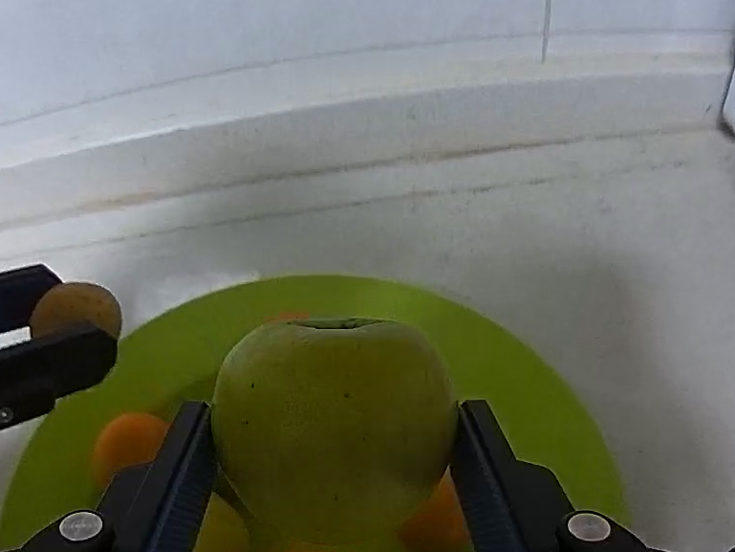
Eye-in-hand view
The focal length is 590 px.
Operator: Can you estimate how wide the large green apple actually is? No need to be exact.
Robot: Around 5 centimetres across.
